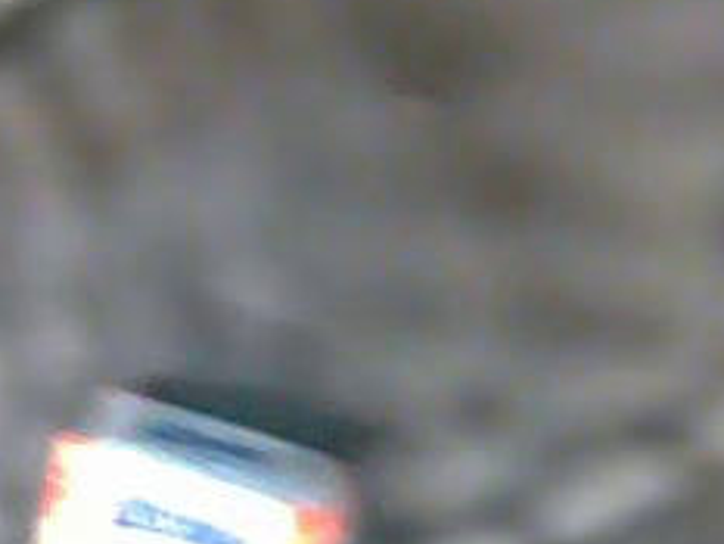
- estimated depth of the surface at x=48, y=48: 197 mm
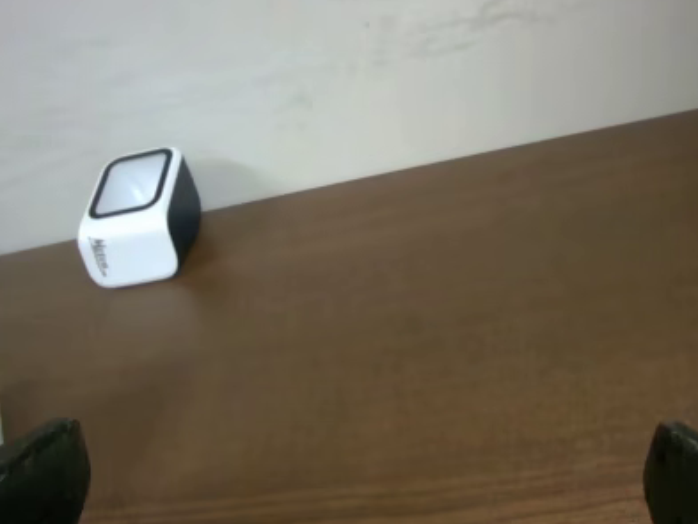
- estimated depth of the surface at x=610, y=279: 381 mm
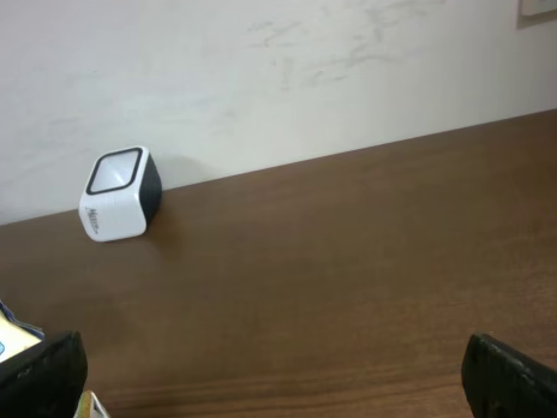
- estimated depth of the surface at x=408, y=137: 605 mm
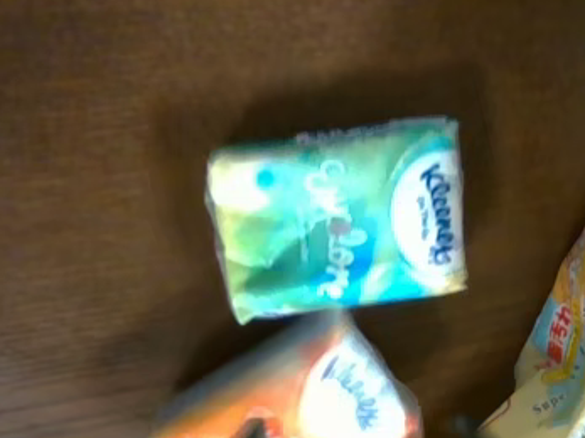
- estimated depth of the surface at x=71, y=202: 189 mm
